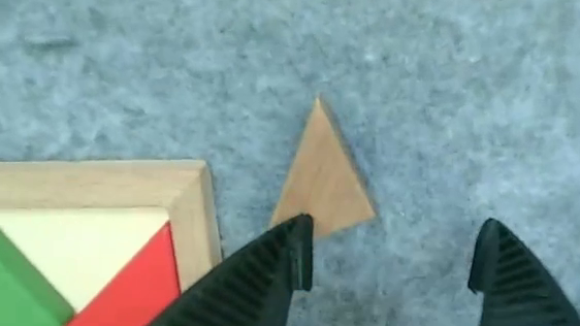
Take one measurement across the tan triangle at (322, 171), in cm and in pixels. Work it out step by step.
Real size ≈ 2.1 cm
Edges: (293, 161), (365, 187)
Size in the image = √((365 - 293)² + (187 - 161)²) = 77 px
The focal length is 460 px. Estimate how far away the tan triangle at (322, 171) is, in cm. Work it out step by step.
Depth = focal length · real size / size in the image = 460 · 2.1 / 77 = 12.5 cm
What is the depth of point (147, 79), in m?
0.118
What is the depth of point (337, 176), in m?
0.123
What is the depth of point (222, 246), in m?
0.132
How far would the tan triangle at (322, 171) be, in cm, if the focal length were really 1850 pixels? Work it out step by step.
Depth = focal length · real size / size in the image = 1850 · 2.1 / 77 = 50.5 cm
